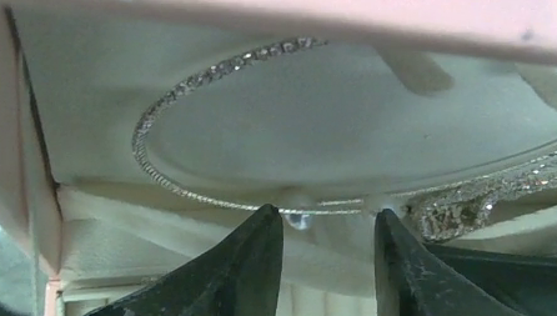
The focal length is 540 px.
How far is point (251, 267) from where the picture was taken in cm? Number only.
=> 10.4
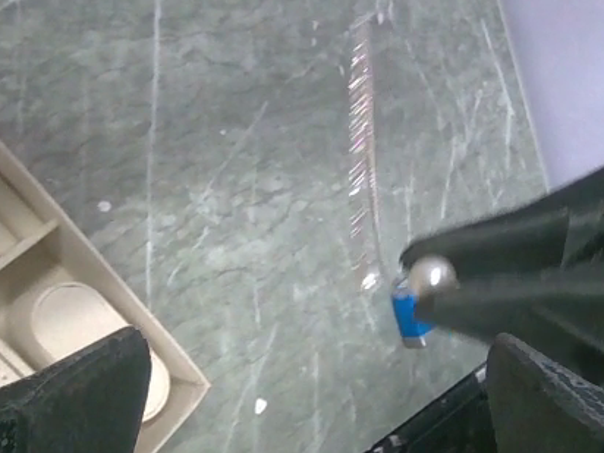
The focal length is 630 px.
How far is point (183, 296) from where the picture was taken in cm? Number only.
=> 39.1
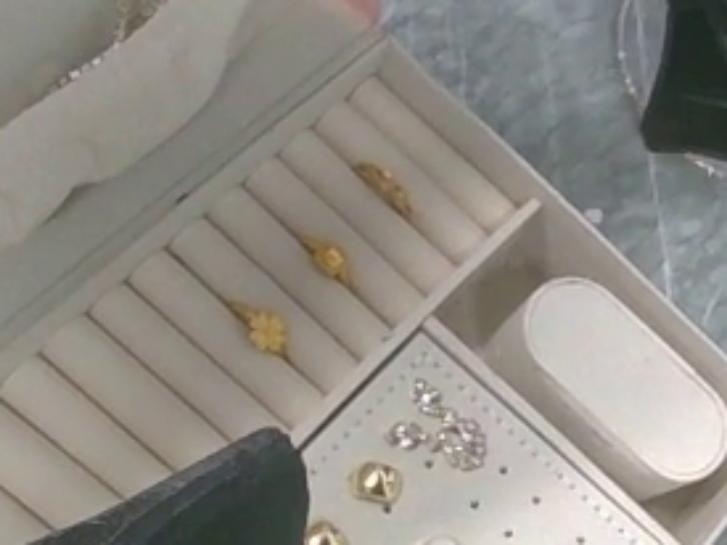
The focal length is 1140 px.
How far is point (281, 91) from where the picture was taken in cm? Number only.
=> 32.9
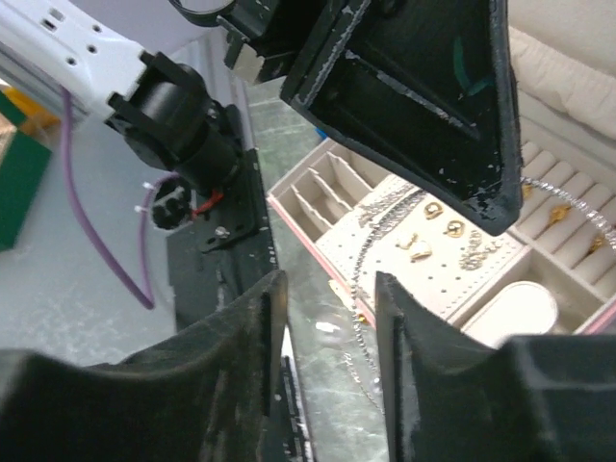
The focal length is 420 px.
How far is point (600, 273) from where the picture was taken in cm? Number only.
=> 22.2
